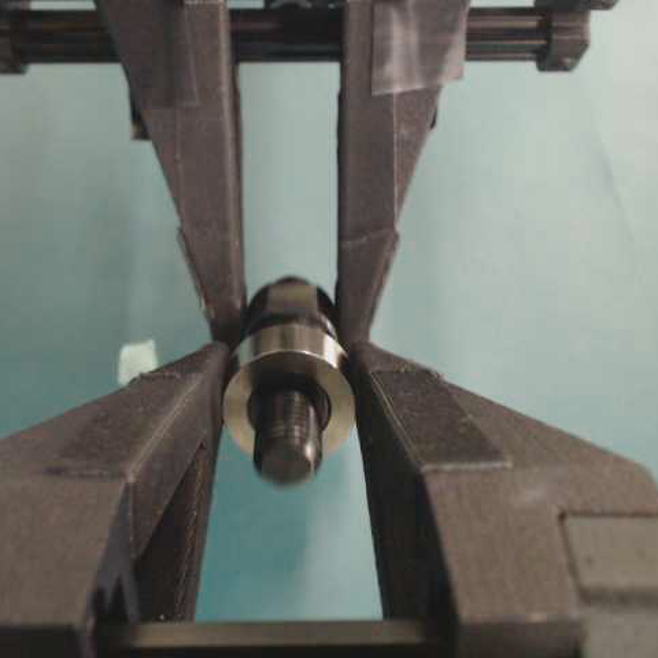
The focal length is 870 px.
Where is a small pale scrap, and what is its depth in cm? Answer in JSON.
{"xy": [137, 359], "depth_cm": 27.6}
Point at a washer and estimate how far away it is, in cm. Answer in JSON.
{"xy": [244, 396], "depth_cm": 16.3}
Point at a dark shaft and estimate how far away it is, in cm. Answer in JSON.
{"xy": [288, 436], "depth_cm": 15.1}
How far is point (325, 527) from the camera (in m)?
0.252
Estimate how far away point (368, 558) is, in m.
0.249
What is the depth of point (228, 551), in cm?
24.3
